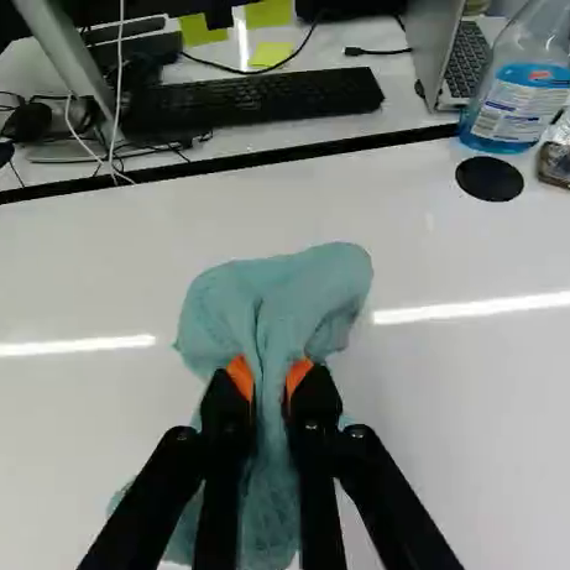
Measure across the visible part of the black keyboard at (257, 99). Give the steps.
Physical size ≈ 43.1 cm
Endpoints: (126, 114), (378, 86)
Size in the image = √((378 − 126)² + (114 − 86)²) = 254 px
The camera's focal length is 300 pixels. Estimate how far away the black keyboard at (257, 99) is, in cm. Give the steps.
Depth = focal length × physical size / size in the image = 300 × 43.1 / 254 = 50.9 cm
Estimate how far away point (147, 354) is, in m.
0.350
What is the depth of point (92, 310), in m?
0.384
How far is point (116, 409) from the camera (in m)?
0.324
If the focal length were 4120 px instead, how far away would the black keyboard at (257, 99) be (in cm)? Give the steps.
Depth = focal length × physical size / size in the image = 4120 × 43.1 / 254 = 699.1 cm
